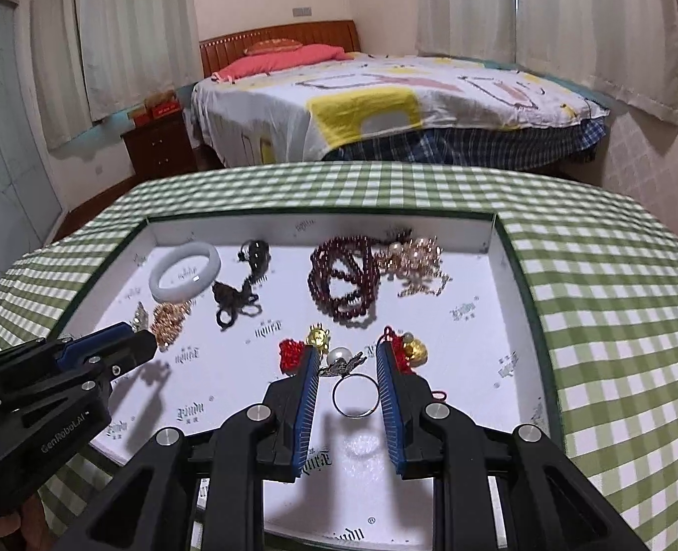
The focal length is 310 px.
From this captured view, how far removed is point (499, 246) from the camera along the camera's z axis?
193mm

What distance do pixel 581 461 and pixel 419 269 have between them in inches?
6.56

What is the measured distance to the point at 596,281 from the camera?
7.35 inches

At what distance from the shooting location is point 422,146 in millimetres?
529

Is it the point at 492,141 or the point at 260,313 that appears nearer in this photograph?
the point at 260,313

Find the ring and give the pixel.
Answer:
[354, 395]

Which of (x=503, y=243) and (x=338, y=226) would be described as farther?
(x=338, y=226)

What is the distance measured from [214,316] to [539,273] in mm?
247

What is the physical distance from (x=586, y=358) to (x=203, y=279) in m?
0.280

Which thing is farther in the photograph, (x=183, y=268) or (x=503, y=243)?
(x=183, y=268)

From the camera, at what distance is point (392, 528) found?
0.319 ft

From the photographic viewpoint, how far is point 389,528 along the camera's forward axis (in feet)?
0.320

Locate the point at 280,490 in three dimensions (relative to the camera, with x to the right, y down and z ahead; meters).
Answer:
(-0.028, 0.101, 0.115)

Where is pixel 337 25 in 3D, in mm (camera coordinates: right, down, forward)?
(-35, -2217, 2036)

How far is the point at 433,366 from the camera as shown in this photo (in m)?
0.158

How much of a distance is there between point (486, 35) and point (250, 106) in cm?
144.5

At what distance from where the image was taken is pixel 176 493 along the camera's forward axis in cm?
5.0

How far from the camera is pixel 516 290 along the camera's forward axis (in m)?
0.161
